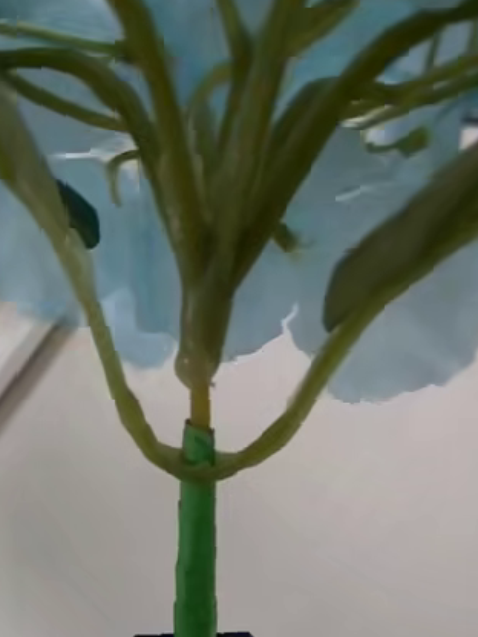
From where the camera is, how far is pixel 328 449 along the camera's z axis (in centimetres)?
42.2

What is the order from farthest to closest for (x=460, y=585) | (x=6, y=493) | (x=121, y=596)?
(x=6, y=493) → (x=121, y=596) → (x=460, y=585)

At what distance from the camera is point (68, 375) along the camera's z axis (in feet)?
2.062

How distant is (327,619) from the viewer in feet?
1.187

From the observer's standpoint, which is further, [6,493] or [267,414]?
[6,493]

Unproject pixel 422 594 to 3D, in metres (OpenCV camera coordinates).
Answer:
(0.104, 0.157, 0.343)

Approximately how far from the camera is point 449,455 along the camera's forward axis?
0.377 meters

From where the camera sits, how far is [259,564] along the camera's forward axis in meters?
0.403

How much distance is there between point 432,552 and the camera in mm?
353

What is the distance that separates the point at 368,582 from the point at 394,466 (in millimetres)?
74

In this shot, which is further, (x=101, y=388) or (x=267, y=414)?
(x=101, y=388)

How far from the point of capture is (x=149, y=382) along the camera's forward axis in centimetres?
55.2

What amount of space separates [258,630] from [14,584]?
25.5 cm

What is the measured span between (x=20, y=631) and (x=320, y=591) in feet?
0.909

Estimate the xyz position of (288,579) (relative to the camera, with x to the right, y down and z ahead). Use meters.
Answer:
(0.032, 0.170, 0.387)

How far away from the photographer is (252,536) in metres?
0.416

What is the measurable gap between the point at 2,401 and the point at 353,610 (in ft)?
1.544

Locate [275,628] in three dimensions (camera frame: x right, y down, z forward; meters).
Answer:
(0.023, 0.197, 0.374)

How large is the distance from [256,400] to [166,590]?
0.519ft

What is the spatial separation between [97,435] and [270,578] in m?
0.231

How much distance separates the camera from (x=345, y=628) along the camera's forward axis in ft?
1.159

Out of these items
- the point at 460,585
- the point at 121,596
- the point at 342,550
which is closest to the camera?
the point at 460,585
